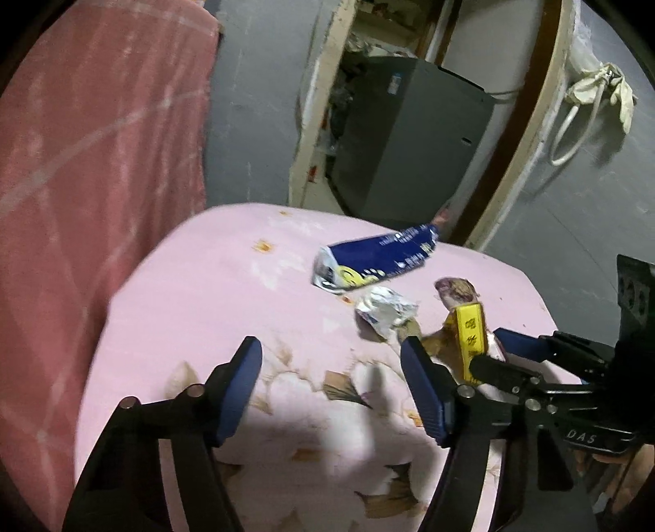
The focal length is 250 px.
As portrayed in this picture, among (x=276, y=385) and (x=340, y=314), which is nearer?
(x=276, y=385)

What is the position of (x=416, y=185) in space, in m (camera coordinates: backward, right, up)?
(-1.026, 0.392, 0.402)

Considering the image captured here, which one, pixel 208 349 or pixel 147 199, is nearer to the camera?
pixel 208 349

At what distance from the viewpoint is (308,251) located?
19.8 centimetres

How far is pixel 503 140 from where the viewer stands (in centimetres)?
64.5

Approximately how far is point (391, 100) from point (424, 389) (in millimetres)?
1039

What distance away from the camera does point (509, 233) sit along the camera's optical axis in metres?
0.789

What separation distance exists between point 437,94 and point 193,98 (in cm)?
88.4

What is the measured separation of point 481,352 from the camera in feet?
0.445

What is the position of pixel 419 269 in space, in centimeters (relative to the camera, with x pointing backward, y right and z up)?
(-23.3, 8.8, 0.6)

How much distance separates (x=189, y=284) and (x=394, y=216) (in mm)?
1110

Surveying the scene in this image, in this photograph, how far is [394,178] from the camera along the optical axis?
3.230ft

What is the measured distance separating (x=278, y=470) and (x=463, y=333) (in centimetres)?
13.1

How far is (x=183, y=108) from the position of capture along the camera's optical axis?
234 millimetres

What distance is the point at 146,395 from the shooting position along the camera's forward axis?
0.093m

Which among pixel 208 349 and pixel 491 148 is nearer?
pixel 208 349

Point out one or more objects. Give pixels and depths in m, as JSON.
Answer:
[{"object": "blue bag", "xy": [373, 262], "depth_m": 0.206}, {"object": "yellow packet", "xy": [471, 336], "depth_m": 0.138}, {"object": "foil", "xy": [385, 311], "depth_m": 0.154}]

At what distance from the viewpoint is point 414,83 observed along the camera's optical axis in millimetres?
675
